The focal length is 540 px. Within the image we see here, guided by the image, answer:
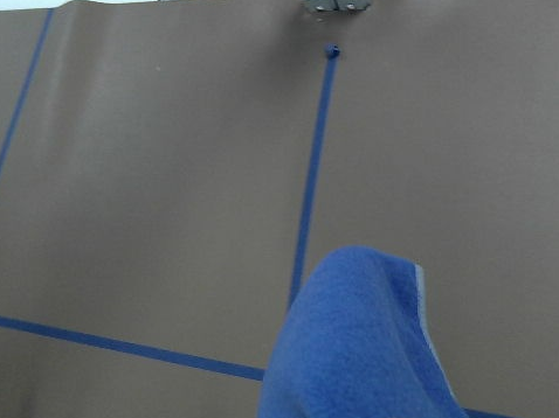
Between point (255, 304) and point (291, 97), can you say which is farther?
point (291, 97)

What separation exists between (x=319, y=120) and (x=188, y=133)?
0.147m

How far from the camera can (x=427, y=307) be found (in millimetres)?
450

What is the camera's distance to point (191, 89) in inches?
23.73

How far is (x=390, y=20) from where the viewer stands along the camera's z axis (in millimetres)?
544

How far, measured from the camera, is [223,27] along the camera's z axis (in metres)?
0.613

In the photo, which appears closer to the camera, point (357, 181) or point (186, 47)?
point (357, 181)

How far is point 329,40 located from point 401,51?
79mm

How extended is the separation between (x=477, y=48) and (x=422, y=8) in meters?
0.073

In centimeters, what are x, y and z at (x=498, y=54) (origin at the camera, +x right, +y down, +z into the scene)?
(20.3, -14.4, 49.5)

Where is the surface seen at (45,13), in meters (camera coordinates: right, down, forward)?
(-0.312, -0.261, 0.723)

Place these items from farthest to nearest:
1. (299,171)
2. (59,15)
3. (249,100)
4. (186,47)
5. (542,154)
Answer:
(59,15)
(186,47)
(249,100)
(299,171)
(542,154)

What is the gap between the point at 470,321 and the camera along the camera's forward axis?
0.435 meters

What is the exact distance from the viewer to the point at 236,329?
501 mm

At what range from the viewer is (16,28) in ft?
2.403

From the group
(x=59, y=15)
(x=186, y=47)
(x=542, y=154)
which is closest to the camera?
(x=542, y=154)

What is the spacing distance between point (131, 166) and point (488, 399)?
42.0cm

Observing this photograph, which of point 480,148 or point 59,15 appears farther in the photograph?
point 59,15

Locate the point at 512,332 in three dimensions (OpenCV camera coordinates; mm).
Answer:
(184, 97, 423)

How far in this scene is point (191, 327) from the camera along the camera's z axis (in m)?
0.517

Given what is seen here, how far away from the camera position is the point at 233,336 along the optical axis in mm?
500

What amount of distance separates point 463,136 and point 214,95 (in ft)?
0.874

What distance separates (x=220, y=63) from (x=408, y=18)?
0.679ft
